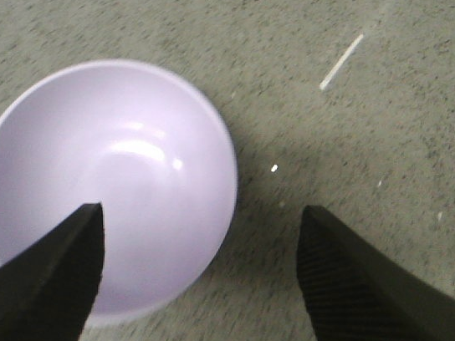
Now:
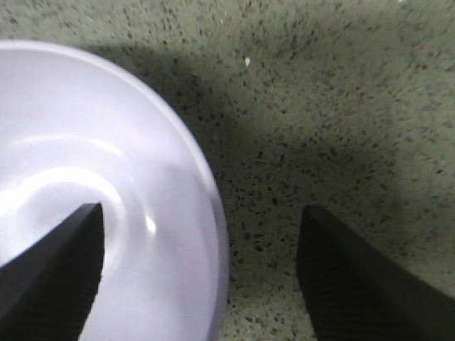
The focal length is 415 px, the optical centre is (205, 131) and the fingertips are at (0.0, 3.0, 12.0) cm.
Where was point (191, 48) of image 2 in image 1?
[199, 84]
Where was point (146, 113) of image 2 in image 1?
[187, 105]
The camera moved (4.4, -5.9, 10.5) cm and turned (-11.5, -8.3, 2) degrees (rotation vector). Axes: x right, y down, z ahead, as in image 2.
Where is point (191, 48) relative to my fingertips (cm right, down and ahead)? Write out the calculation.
Same point in image 1: (199, 84)
Lens distortion: small
Without the rotation = (199, 84) rotated by (11.5, 8.3, -2) degrees = (257, -5)
Shift in x = 257 − 191 = 66 px
Pixels from centre = 257 − 205 = 52 px
Depth = (focal length × move right − pixels from centre × move ahead) ÷ shift = (415 × 4.4 − 52 × 10.5) ÷ 66 = (1826 − 546) ÷ 66 = 1280 ÷ 66 = 19.4 cm
Right of the camera = (x − centre x) × depth ÷ focal length = (191 − 205) × 19.4 ÷ 415 = -0.7 cm
Down from the camera = (y − centre y) × depth ÷ focal length = (48 − 131) × 19.4 ÷ 415 = -3.9 cm
Offset = (right, down, depth) − fingertips = (-0.7, -3.9, 19.4) − (0.0, 3.0, 12.0) = (-0.7, -6.9, 7.4) cm
Would the fingertips close on that exact spot? no
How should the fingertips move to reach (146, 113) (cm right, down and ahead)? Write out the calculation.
Same point in image 1: (187, 105)
Lens distortion: small
Without the rotation = (187, 105) rotated by (11.5, 8.3, -2) degrees = (245, 18)
Shift in x = 245 − 146 = 99 px
Pixels from centre = 245 − 205 = 40 px
Depth = (focal length × move right − pixels from centre × move ahead) ÷ shift = (415 × 4.4 − 40 × 10.5) ÷ 99 = (1826 − 420) ÷ 99 = 1406 ÷ 99 = 14.2 cm
Right of the camera = (x − centre x) × depth ÷ focal length = (146 − 205) × 14.2 ÷ 415 = -2.0 cm
Down from the camera = (y − centre y) × depth ÷ focal length = (113 − 131) × 14.2 ÷ 415 = -0.6 cm
Offset = (right, down, depth) − fingertips = (-2.0, -0.6, 14.2) − (0.0, 3.0, 12.0) = (-2.0, -3.6, 2.2) cm
Would the fingertips close on that exact spot? no
